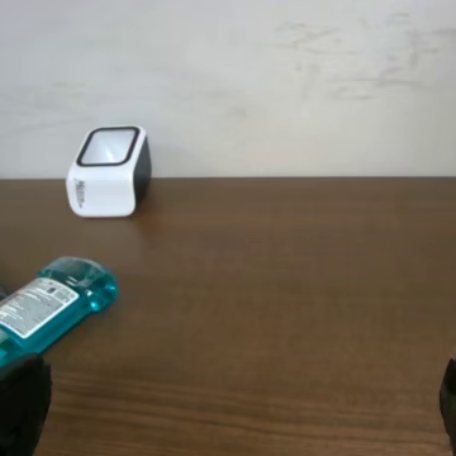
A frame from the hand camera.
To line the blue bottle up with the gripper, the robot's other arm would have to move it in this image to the right.
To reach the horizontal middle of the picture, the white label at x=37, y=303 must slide right.
